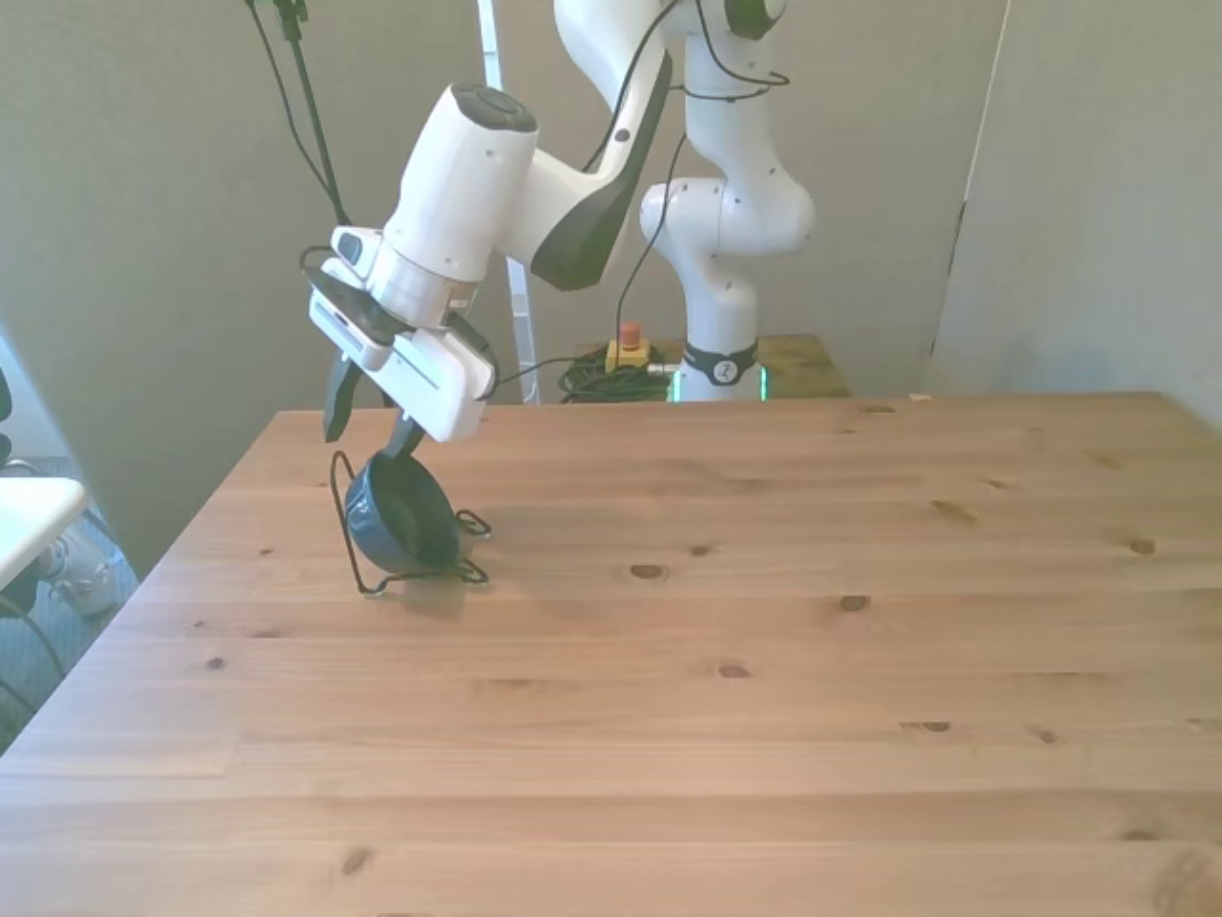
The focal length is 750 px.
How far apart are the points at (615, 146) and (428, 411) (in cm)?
28.8
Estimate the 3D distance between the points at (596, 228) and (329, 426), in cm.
31.5
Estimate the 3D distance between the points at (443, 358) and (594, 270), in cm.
15.4
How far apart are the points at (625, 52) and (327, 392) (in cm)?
41.2
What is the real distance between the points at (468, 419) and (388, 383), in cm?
8.1
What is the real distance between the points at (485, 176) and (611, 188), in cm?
14.1
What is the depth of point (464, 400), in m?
0.603
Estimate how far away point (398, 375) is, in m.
0.632
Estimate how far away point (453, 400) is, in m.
0.603
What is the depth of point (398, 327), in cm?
61.1
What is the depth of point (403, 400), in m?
0.633
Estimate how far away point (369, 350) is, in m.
0.646
